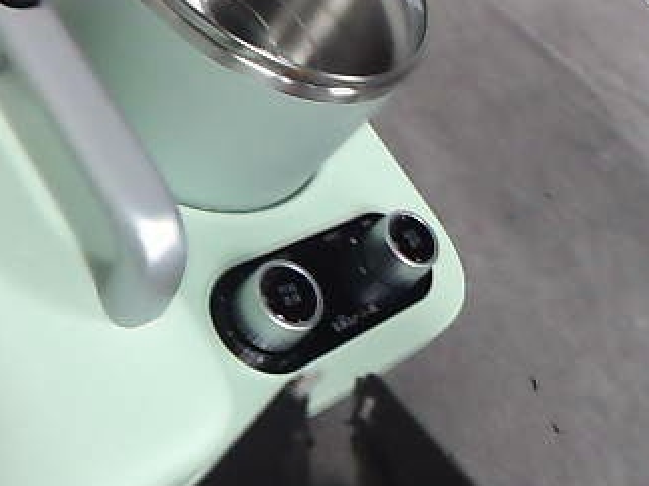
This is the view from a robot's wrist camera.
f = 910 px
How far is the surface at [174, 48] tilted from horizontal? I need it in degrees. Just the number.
89
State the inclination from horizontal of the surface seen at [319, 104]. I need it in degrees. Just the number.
90
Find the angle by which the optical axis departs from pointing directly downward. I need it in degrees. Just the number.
46
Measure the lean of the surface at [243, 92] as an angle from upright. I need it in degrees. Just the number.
0
